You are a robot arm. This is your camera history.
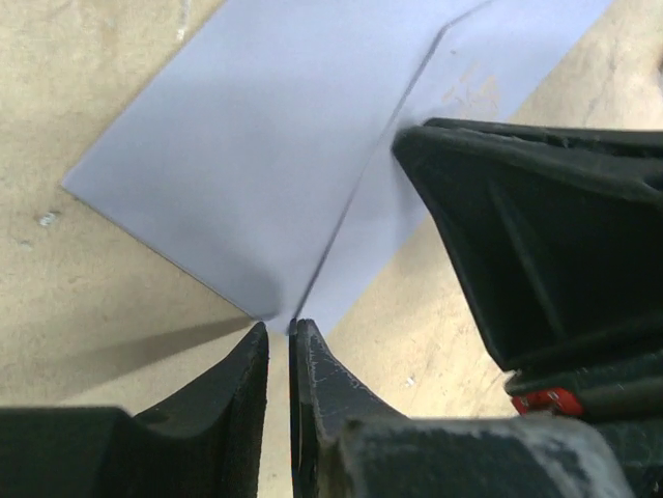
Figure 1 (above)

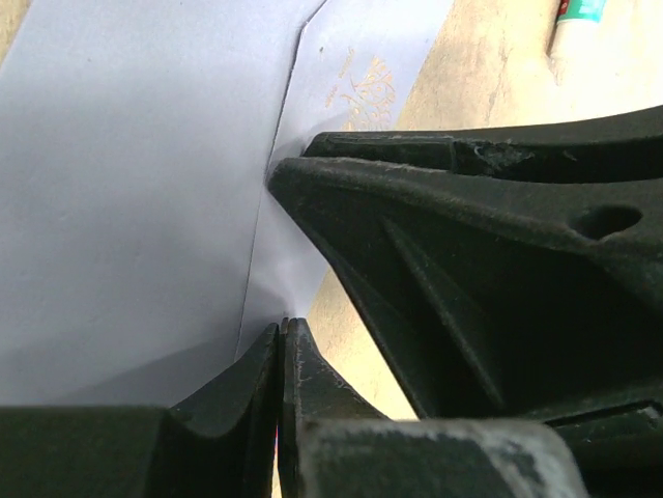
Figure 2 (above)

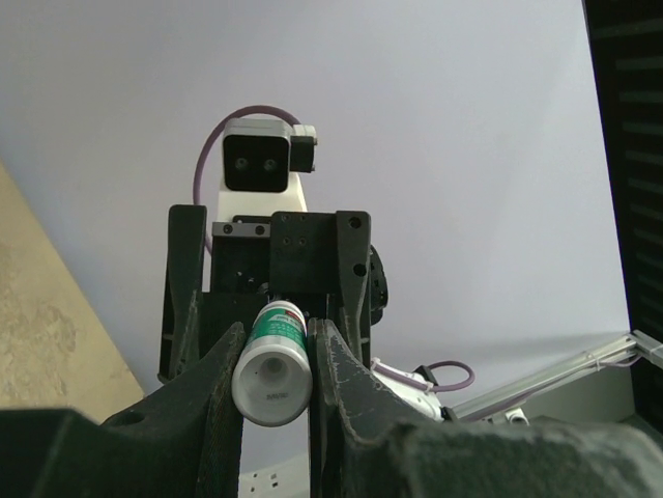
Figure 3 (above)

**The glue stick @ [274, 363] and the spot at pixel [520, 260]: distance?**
32.8 inches.

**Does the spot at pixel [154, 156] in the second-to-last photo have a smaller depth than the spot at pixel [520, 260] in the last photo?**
Yes.

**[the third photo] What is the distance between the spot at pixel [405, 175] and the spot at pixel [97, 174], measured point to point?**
19.9 inches.

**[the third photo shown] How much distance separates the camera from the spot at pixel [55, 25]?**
24.6 inches.

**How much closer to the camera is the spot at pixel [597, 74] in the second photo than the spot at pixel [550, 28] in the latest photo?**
16.5 inches.

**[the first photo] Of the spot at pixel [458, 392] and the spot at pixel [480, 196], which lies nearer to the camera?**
The spot at pixel [480, 196].

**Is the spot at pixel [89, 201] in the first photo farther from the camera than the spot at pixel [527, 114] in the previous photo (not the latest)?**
No.

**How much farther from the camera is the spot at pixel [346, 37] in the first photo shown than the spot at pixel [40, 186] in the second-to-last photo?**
1.7 inches.

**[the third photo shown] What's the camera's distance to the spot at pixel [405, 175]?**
30.4 inches.

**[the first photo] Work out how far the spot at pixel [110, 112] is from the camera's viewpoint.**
4.0 inches.

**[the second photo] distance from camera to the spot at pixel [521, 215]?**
3.1 inches.

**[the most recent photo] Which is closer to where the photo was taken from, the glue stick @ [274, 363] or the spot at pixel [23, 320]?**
The glue stick @ [274, 363].

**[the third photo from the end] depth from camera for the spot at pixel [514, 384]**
5.0 inches.

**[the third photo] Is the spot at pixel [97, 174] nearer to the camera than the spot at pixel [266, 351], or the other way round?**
The spot at pixel [266, 351].

